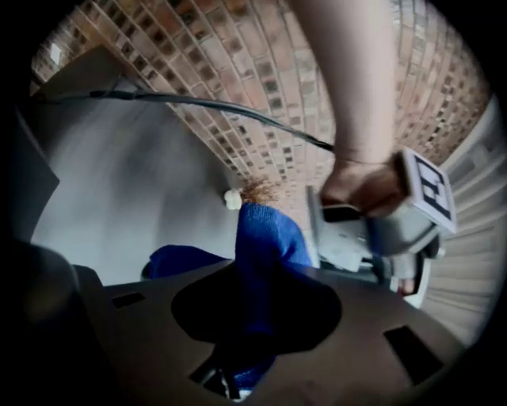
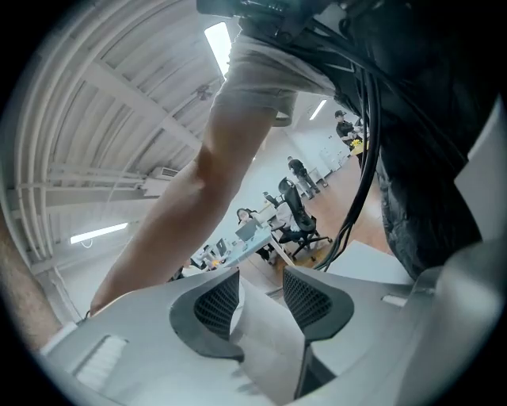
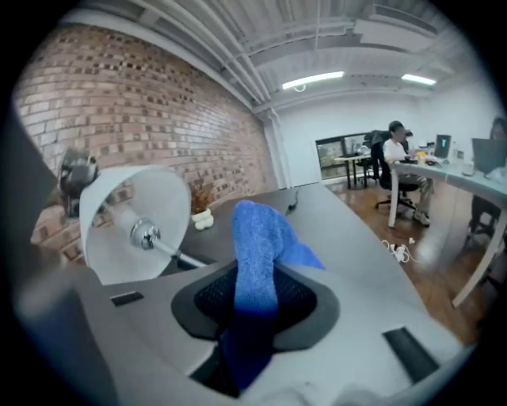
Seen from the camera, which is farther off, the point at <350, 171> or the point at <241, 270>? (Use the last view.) point at <350, 171>
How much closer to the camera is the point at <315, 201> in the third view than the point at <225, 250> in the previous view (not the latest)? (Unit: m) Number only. 1.357
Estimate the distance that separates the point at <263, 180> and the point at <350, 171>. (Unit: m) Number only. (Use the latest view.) 2.562
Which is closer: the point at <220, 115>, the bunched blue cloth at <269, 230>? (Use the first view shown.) bunched blue cloth at <269, 230>
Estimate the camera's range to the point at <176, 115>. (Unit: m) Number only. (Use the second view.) 1.483
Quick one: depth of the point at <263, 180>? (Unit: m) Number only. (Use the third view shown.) 2.516
